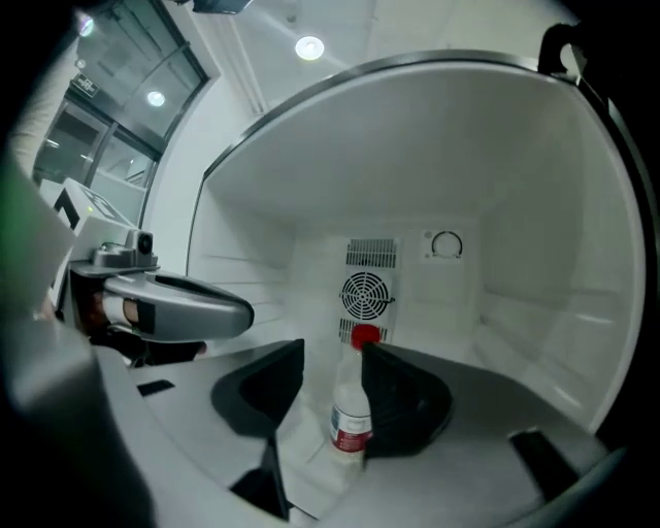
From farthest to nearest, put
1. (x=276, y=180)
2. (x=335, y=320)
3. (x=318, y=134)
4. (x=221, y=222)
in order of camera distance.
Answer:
(x=335, y=320)
(x=221, y=222)
(x=276, y=180)
(x=318, y=134)

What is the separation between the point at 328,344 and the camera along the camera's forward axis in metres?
0.30

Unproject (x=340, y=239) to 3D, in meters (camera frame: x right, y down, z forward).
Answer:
(0.019, -0.052, 0.303)

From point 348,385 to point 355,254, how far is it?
27.1 cm

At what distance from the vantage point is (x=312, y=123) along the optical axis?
9.3cm

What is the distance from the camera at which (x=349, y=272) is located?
0.945 feet

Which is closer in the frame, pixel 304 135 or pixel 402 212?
pixel 304 135

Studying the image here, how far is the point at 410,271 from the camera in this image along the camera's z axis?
0.768 feet

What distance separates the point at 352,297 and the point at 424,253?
14.5cm

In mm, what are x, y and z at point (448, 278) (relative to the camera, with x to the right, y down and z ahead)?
(177, 19, 203)

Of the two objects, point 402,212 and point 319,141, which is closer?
point 319,141

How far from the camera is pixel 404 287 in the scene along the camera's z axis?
23.6cm

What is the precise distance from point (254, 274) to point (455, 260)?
333 mm

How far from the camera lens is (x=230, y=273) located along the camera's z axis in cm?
22.4

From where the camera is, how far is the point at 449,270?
0.666 feet

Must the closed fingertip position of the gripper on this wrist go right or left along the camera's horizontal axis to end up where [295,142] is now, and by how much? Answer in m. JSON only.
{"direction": "left", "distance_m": 0.025}

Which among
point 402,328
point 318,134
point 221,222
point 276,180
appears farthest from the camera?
point 402,328

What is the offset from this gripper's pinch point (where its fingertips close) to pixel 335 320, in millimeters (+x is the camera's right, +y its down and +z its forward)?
(16, 54, 193)

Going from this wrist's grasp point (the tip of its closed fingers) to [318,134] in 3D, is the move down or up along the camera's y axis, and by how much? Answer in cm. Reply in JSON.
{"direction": "up", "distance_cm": 16.1}

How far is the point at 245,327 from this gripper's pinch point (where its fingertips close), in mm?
58

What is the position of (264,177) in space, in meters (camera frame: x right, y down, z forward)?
(-0.081, -0.107, 0.165)

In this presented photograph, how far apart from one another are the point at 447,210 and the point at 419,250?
73 millimetres

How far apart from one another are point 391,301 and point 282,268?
221 mm

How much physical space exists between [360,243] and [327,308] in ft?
0.48

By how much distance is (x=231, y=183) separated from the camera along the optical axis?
17.0 centimetres

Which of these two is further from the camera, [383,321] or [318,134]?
[383,321]

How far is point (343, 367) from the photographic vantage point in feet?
0.93
